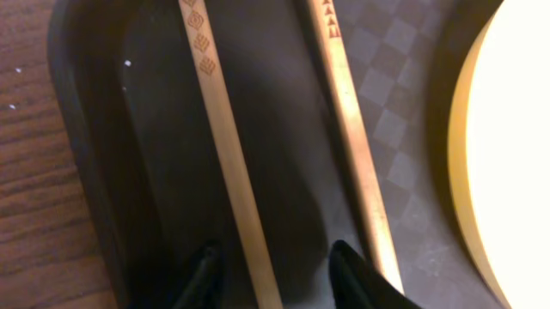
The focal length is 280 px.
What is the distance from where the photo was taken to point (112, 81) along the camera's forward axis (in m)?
0.09

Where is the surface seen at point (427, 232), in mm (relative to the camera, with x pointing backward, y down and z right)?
(-109, 30, 59)

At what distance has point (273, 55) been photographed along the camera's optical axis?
102 mm

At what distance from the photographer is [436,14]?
0.381 feet

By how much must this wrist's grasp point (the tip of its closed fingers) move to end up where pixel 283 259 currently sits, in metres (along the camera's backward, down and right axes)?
(-0.002, 0.003, 0.003)

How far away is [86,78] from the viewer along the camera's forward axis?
0.291 ft

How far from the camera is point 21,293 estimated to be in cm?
8.9

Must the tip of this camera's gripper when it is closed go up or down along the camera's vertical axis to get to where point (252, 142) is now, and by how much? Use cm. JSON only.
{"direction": "up", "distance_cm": 3.8}

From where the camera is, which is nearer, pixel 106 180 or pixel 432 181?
pixel 106 180

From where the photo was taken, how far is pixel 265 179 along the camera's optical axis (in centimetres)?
9.8

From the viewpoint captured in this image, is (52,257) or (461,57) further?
(461,57)

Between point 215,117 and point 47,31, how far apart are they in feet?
0.22

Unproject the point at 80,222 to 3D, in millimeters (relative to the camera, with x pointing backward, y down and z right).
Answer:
(-92, 23, -66)

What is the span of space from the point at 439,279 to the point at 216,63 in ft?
0.38

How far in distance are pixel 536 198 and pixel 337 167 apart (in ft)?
0.28

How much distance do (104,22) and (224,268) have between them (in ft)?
0.30

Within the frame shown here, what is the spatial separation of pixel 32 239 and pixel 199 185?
0.06 meters

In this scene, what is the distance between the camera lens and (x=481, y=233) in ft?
0.32

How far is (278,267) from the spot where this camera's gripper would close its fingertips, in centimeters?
0.6

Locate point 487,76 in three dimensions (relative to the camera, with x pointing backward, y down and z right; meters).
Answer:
(-0.101, -0.029, 0.077)

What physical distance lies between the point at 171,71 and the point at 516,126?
13.8cm

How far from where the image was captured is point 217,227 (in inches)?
3.82

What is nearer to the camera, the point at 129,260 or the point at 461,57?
the point at 129,260

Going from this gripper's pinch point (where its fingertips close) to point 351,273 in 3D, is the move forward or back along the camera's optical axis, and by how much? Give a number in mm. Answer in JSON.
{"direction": "back", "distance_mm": 25}

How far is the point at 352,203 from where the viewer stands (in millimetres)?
102
